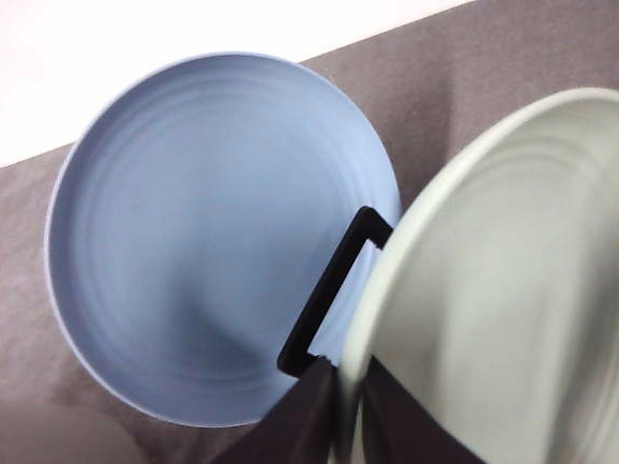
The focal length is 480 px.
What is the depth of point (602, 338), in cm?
18.5
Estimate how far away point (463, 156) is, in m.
0.133
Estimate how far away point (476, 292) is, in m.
0.151
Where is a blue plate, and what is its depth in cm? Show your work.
Pixel: (209, 195)
Edges: (105, 386), (308, 70)
Apparent size = √((308 - 105)² + (386 - 70)²) = 376 px
Physical size ≈ 19.2 cm
Distance from the camera = focal length × physical size / apparent size = 480 × 19.2 / 376 = 24.5 cm
